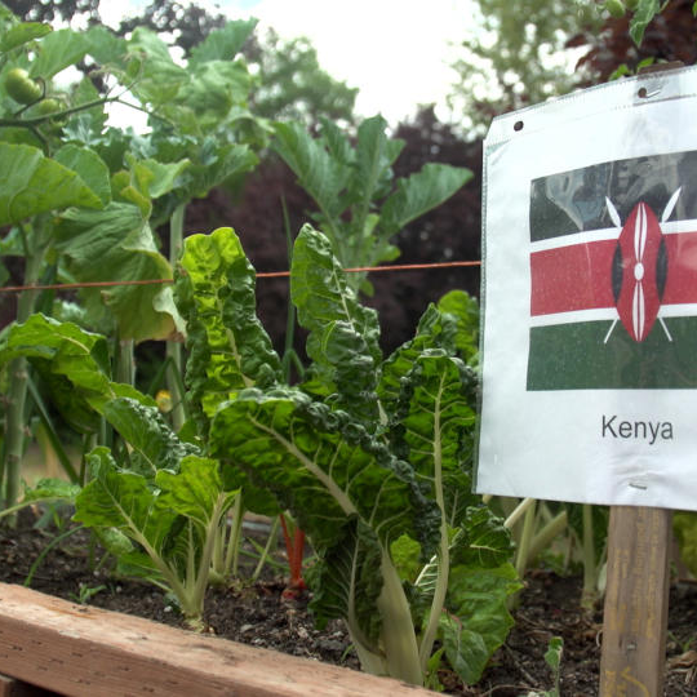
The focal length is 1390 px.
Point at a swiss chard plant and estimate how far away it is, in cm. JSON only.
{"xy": [358, 458], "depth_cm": 86.3}
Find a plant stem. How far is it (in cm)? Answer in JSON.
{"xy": [18, 386], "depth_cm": 145.4}
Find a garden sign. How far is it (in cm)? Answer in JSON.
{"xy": [691, 289], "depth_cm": 80.4}
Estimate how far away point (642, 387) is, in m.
0.814
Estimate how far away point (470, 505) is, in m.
0.926
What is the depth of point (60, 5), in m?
1.698
